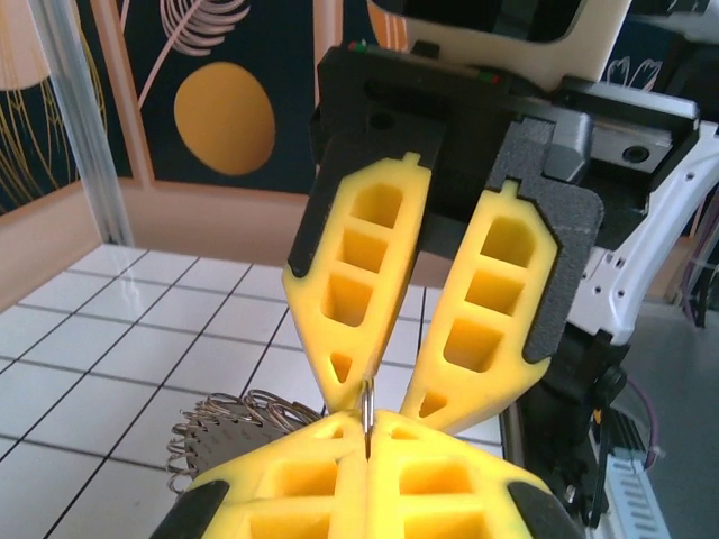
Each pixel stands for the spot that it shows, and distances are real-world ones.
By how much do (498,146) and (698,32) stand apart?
239 mm

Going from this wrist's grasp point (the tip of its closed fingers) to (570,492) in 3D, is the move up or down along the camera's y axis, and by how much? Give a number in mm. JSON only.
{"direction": "down", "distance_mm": 175}

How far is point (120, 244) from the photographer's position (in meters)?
0.875

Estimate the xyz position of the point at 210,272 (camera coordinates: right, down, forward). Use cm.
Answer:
(-24.8, 0.1, 75.1)

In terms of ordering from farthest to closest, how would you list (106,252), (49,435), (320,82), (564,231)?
(106,252) → (49,435) → (320,82) → (564,231)

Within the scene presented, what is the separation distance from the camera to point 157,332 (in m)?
0.613

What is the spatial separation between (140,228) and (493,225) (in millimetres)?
897

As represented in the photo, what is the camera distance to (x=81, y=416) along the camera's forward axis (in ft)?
1.607

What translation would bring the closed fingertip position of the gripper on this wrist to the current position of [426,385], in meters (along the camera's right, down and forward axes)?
(0.013, -0.010, 0.000)

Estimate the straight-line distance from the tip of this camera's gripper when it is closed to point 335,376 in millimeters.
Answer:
13

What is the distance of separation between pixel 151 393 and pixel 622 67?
2.391 ft

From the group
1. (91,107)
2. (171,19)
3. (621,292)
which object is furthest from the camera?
(91,107)

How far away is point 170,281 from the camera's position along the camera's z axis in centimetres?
72.3

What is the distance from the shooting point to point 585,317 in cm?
40.2

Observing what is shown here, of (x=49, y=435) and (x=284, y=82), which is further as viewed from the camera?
(x=284, y=82)

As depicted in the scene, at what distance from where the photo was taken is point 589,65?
10.7 cm

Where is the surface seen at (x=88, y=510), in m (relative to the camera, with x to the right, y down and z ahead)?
(-0.246, 0.218, 0.401)

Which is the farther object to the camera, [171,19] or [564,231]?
[171,19]

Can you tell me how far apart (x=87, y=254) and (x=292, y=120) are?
1.470ft

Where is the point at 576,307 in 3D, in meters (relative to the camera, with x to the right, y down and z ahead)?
(0.203, 0.032, 0.408)

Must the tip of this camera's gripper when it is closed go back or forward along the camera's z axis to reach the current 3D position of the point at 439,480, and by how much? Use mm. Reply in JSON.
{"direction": "back", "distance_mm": 20}

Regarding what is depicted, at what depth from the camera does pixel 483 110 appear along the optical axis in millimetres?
109

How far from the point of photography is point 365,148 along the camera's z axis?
108 millimetres

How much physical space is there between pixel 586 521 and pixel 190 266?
661 mm

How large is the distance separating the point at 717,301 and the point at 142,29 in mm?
976

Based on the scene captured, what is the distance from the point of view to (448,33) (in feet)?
0.365
